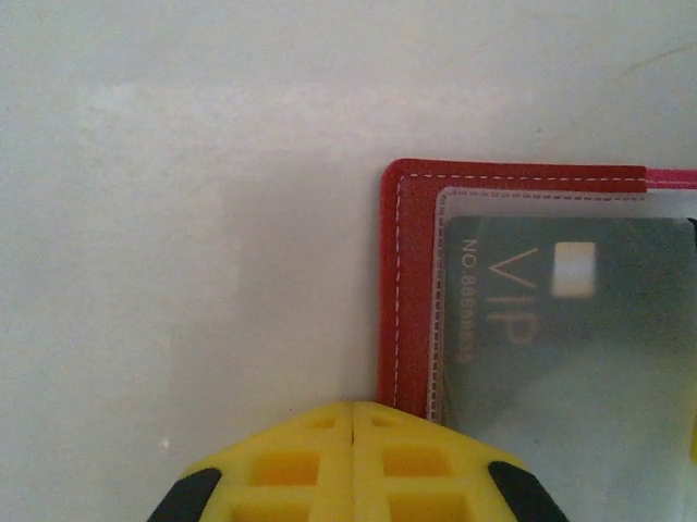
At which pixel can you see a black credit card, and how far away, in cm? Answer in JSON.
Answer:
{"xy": [566, 326], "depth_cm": 8.7}

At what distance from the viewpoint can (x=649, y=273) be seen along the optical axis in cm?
8.7

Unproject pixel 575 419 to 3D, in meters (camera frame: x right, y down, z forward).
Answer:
(0.048, 0.034, 0.090)

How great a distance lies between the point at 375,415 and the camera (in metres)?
0.080

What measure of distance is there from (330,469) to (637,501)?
7.9cm

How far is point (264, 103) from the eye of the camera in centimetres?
7.6

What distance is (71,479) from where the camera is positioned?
81 mm

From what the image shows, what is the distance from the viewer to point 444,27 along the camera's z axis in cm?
7.8

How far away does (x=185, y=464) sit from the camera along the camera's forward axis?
0.083m

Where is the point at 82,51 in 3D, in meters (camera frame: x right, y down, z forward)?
(-0.045, -0.035, 0.072)

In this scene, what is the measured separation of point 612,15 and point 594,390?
75mm

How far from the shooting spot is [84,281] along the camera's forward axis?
76 mm

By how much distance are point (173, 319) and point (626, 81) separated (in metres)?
0.099

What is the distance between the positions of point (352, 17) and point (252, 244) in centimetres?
4.4

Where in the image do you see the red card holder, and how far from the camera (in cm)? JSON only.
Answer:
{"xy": [405, 283], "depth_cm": 8.1}

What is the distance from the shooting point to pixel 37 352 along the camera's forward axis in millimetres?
77
